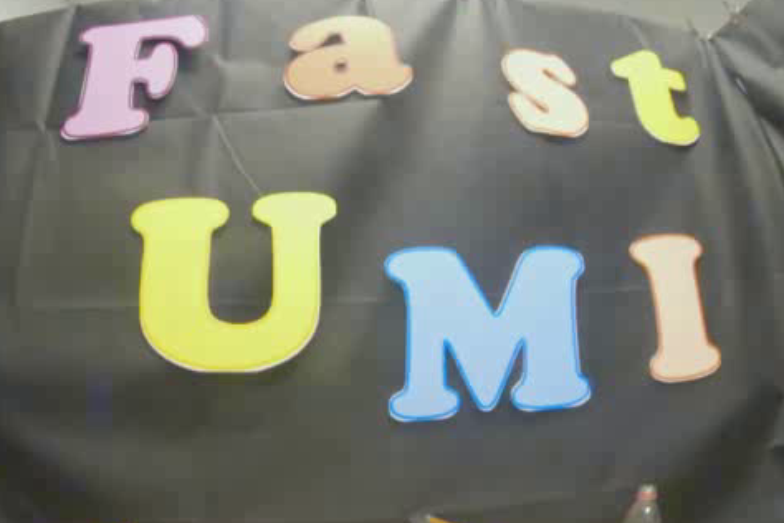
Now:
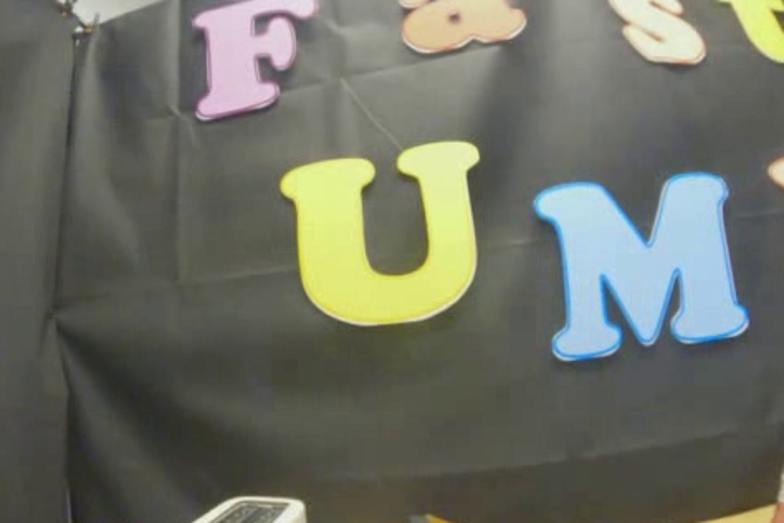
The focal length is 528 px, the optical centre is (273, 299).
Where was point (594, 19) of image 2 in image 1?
[483, 82]
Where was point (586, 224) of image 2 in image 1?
[435, 288]
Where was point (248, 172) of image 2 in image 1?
[102, 200]
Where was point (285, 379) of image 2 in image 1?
[111, 418]
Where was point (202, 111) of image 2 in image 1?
[68, 130]
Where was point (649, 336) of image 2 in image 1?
[488, 403]
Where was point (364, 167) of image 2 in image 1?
[219, 209]
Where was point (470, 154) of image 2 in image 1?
[328, 208]
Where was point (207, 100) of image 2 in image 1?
[75, 119]
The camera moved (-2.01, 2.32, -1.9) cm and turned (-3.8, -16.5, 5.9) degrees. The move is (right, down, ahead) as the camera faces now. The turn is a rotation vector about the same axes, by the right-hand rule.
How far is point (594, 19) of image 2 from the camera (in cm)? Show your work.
In image 1: (483, 82)
Lens distortion: too large to triangulate
Estimated depth ≈ 76.5 cm
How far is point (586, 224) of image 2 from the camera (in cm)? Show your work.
In image 1: (435, 288)
Lens distortion: too large to triangulate
Estimated depth ≈ 76.4 cm
